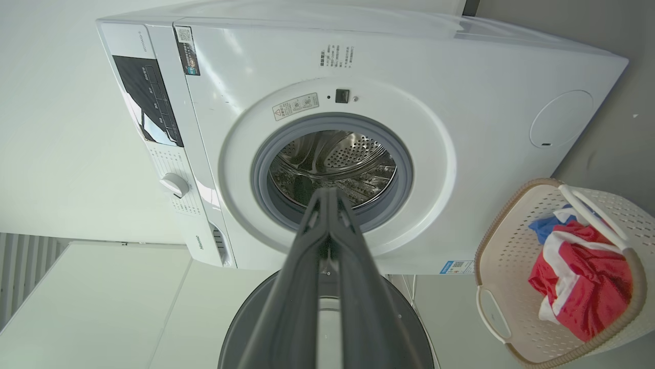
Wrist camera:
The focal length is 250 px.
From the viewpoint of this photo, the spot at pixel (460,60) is 369mm away.
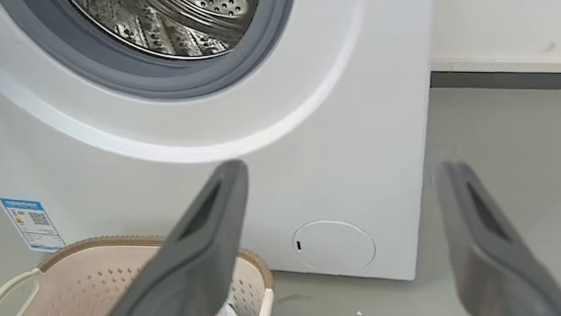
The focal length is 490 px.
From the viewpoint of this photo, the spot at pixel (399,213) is 599mm away.
